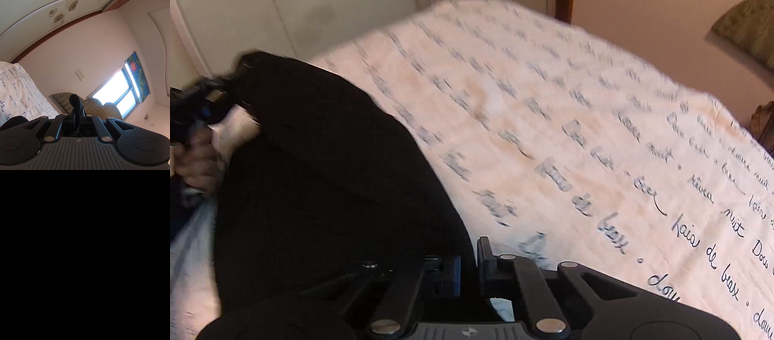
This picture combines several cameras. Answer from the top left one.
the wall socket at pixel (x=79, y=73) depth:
62.2 in
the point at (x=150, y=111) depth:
98.5 in
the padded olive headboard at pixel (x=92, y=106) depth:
65.6 in
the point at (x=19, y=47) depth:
37.5 in
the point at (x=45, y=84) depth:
54.8 in
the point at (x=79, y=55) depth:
61.2 in
